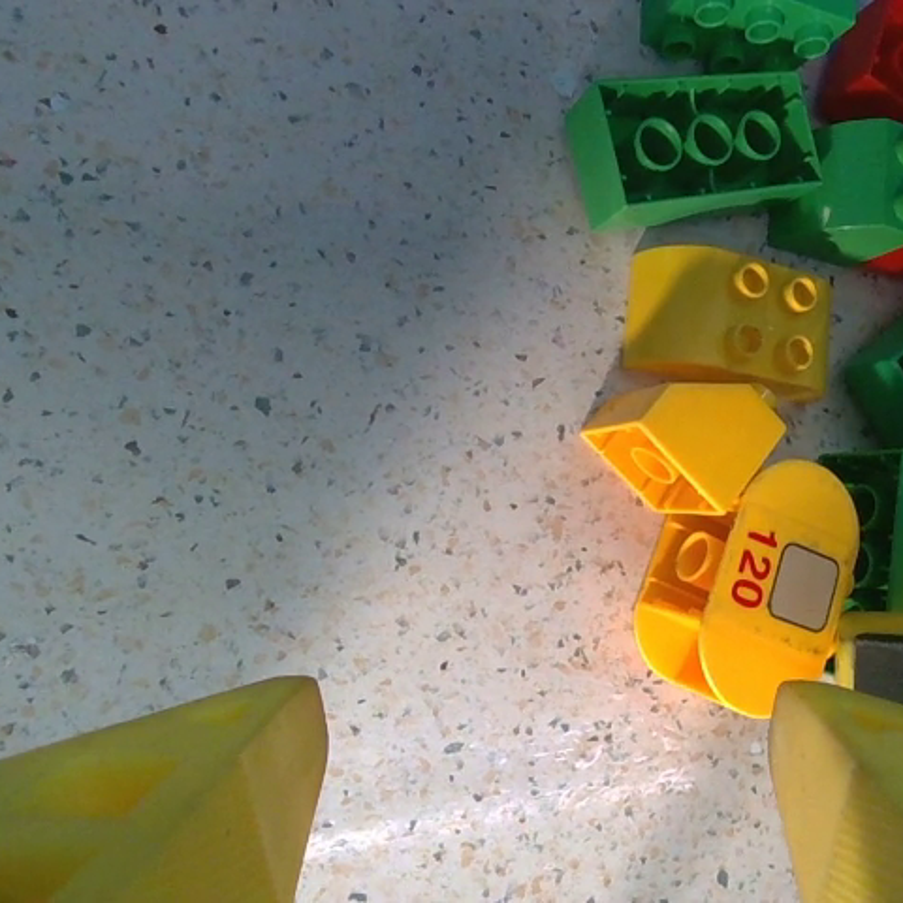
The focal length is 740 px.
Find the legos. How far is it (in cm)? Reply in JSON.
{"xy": [725, 339], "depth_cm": 18.6}
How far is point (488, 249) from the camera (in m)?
0.186
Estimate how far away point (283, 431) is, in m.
0.166
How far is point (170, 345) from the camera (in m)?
0.158
